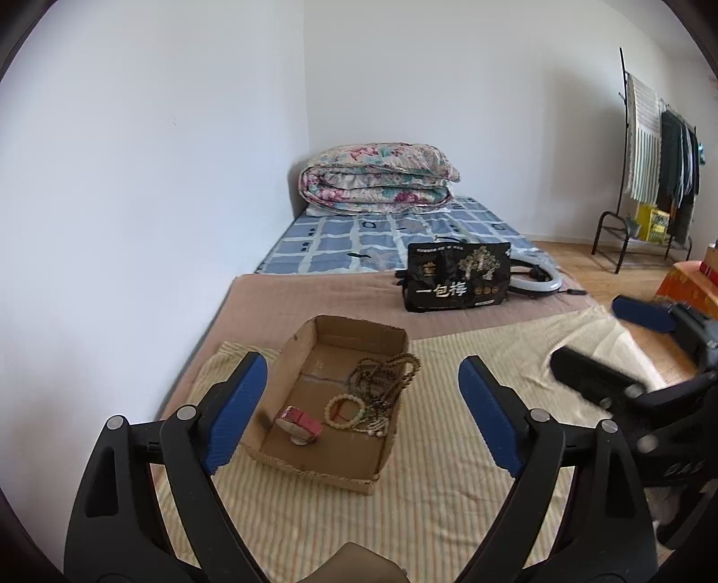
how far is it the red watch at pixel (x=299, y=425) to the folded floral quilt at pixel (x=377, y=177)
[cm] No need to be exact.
It comes to 111 cm.
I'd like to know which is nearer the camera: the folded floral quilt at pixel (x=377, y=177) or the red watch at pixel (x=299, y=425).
Closer: the red watch
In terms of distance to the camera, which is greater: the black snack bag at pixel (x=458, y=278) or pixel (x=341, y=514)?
It's the black snack bag at pixel (x=458, y=278).
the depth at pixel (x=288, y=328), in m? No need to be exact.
Maybe 0.53 m.
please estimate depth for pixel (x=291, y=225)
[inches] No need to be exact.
I'd say 48 in.
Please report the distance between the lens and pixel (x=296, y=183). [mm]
About 1288 mm from the camera.
